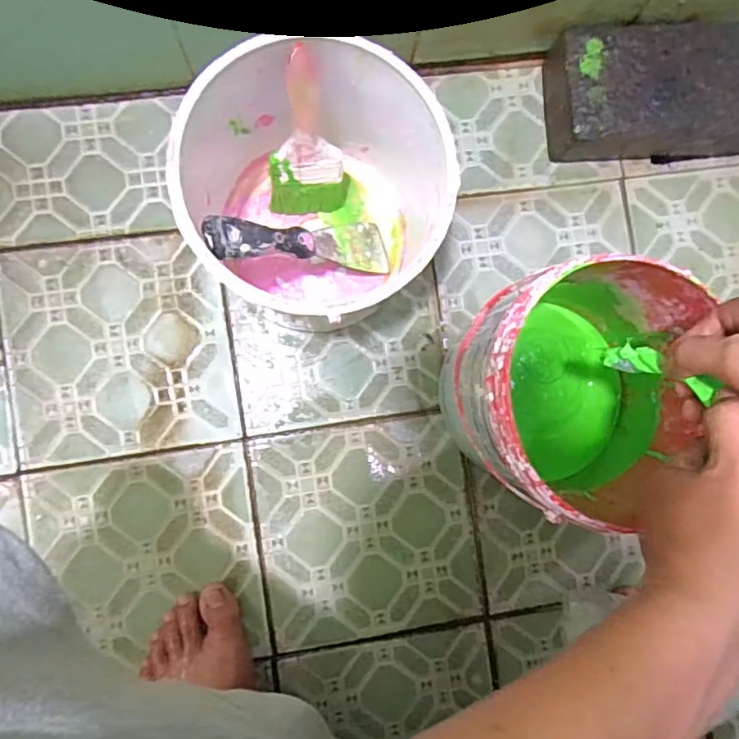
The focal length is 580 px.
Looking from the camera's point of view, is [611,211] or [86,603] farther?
[611,211]

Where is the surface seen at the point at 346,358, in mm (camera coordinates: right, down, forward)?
(-22, -11, 558)

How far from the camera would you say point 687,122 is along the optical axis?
53.9 cm

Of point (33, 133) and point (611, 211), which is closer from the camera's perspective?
point (33, 133)

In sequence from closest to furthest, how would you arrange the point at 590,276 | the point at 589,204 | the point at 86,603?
the point at 590,276 → the point at 86,603 → the point at 589,204

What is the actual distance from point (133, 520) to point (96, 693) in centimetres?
30.2

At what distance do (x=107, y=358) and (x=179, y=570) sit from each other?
0.685 ft

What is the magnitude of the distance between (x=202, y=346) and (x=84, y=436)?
0.446 ft

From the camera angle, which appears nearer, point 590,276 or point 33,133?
point 590,276

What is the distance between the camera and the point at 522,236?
0.581m

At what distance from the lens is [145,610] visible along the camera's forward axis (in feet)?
1.754

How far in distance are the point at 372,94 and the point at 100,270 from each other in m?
0.298

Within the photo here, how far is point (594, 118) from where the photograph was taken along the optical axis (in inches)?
20.54

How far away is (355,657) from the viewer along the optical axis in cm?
55.1

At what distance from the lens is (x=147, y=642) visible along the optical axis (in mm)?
533

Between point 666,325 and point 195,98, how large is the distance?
0.377 m

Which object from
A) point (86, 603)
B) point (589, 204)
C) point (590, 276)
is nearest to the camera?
point (590, 276)

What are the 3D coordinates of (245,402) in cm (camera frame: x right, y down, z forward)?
(-11.7, 3.1, 54.8)

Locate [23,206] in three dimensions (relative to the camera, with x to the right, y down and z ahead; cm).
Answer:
(-32.2, -15.1, 53.9)

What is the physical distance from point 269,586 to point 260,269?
0.298 meters

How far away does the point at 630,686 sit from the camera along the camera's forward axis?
0.236m

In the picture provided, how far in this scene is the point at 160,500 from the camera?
538 mm

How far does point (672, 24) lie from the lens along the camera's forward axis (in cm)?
54.1
